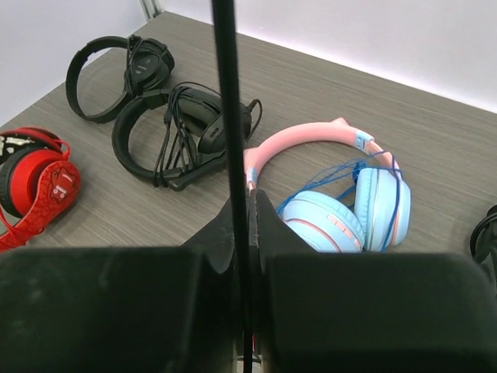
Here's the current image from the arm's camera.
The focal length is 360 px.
In a horizontally flipped copy of this image, which side of the headphones @ <39, 181> would the thin headband @ <336, 131> be on, left or right? -> left
One person says the headphones @ <39, 181> is left of the thin headband @ <336, 131> in the camera view; another says right. Which word did the correct person use: right or left? -> left
